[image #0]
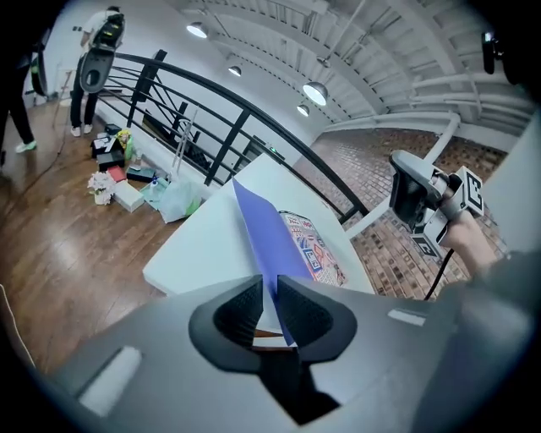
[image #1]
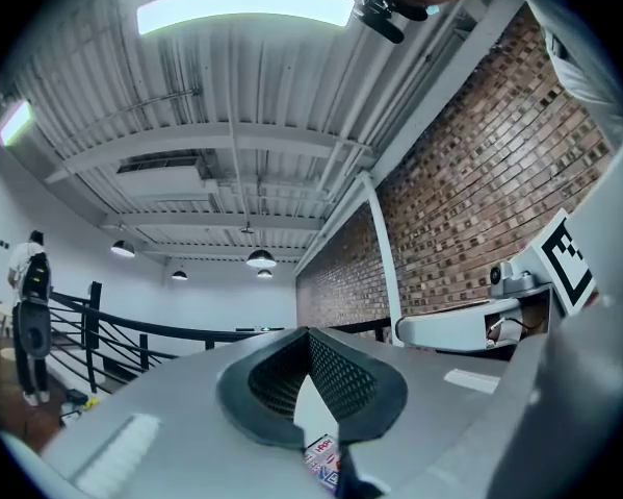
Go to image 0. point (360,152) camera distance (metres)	1.96
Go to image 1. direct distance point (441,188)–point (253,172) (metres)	2.27
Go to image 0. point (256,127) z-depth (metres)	5.21
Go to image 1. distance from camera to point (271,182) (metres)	2.21
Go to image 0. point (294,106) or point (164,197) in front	point (164,197)
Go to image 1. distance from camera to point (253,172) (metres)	2.13
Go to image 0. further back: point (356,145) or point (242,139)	point (242,139)
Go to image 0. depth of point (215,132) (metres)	5.02
